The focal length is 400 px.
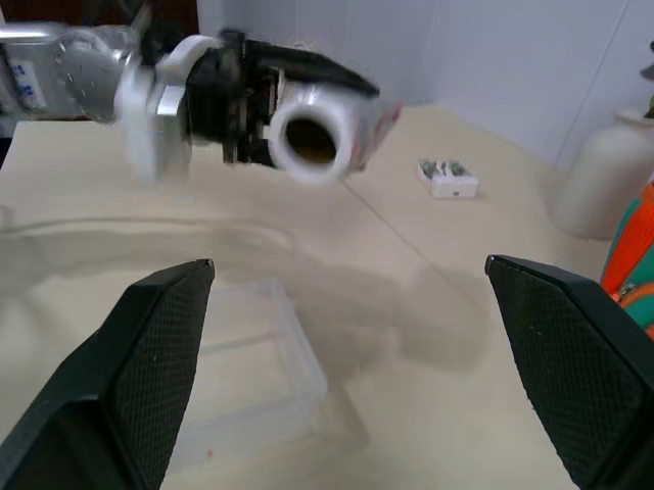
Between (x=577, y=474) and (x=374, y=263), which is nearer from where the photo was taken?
(x=577, y=474)

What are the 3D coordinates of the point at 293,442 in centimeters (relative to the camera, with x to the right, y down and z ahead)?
(-1.5, 12.2, 24.2)

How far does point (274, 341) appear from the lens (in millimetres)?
303

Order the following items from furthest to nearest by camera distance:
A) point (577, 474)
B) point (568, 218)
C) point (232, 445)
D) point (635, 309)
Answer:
point (568, 218), point (635, 309), point (232, 445), point (577, 474)

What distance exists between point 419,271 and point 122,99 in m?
0.295

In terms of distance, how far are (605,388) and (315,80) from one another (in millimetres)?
189

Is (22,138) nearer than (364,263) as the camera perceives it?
No

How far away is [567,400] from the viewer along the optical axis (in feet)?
0.231

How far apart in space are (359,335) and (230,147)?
0.174 m

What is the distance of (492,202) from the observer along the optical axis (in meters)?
0.545

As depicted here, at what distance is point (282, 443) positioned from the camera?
24.0cm

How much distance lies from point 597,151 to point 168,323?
0.544 m

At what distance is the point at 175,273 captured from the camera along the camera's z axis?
0.282ft

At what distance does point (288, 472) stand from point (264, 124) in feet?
0.674

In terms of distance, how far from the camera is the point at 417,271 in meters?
0.398

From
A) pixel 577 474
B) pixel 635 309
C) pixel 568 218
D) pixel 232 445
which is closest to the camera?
pixel 577 474

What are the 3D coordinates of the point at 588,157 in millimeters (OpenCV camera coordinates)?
(324, -101, 476)

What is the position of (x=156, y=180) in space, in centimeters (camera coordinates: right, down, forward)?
(-9.4, -3.6, 23.5)

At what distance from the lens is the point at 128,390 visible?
0.197ft

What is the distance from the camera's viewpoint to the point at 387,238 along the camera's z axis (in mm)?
443

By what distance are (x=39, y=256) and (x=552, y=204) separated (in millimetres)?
621

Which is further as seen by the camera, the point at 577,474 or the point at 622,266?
the point at 622,266

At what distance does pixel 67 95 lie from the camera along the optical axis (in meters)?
0.254
